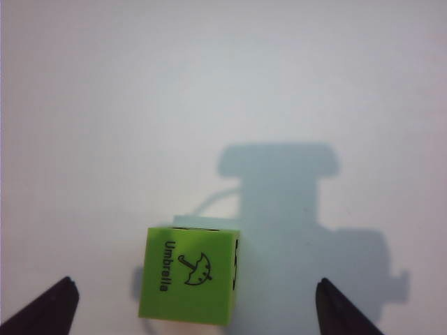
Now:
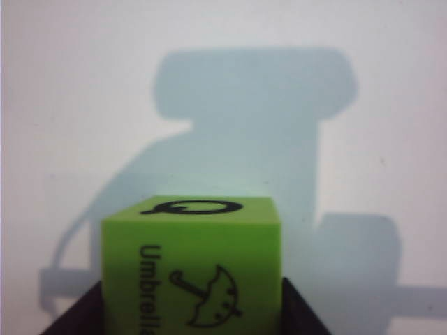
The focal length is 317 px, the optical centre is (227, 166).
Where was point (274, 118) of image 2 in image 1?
[241, 184]
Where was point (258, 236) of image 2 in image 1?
[220, 237]
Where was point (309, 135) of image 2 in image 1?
[260, 194]
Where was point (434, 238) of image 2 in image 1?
[332, 257]
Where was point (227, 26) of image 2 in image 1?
[217, 134]
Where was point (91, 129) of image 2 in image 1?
[139, 186]
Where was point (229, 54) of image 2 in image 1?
[218, 149]
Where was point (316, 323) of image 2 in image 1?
on the gripper
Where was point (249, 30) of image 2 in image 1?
[229, 137]
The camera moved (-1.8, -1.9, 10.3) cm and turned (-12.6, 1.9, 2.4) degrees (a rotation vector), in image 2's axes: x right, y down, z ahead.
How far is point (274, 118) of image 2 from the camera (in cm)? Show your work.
Match in image 1: (241, 184)
Lens distortion: small
Corrected for the turn = (241, 184) rotated by (12.6, -1.9, -2.4) degrees = (230, 113)
Parallax in x = 230 - 274 = -44 px
Pixels from centre = 230 - 227 = 3 px
Depth = (focal length * move right - pixels from centre * move ahead) / parallax = (317 * (-1.8) - 3 * 10.3) / (-44) = (-570.6 - 30.9) / (-44) = -601.5 / (-44) = 13.7 cm
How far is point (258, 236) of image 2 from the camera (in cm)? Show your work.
Match in image 1: (220, 237)
Lens distortion: small
Corrected for the turn = (220, 237) rotated by (12.6, -1.9, -2.4) degrees = (211, 167)
Parallax in y = 167 - 236 = -69 px
Pixels from centre = 167 - 166 = 1 px
Depth = (focal length * move down - pixels from centre * move ahead) / parallax = (317 * (-1.9) - 1 * 10.3) / (-69) = (-602.3 - 10.3) / (-69) = -612.6 / (-69) = 8.9 cm
